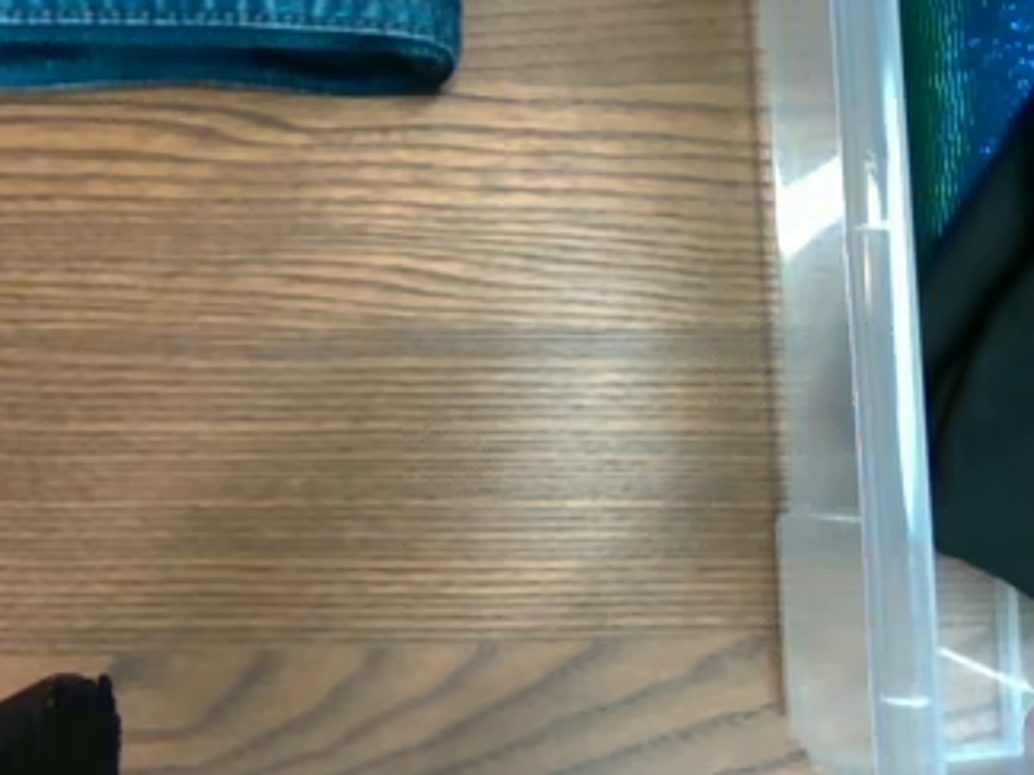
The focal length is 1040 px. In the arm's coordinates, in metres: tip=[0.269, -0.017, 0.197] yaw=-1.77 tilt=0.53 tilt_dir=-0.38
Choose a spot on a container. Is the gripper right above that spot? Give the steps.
Container: at (920, 770)
Going straight down, the gripper lands at: (528, 533)
Offset right in the picture ≈ 0.062 m
Offset up in the picture ≈ -0.028 m
Picture right, in the arm's axes = (cos(yaw), sin(yaw)) = (cos(-1.77), sin(-1.77)) = (-0.198, -0.980)
Picture up, in the arm's axes = (-sin(yaw), cos(yaw)) = (0.980, -0.198)
Move = offset right · picture right + offset up · picture up = 0.062 · (-0.198, -0.980) + (-0.028) · (0.980, -0.198) = (-0.040, -0.055) m
Goal = tip + move = (0.269, -0.017) + (-0.040, -0.055) = (0.229, -0.072) m
Length of the move = √((-0.040)² + (-0.055)²) = 0.068 m
Lined up (within 0.02 m)? 0.068 ≥ 0.02, so no
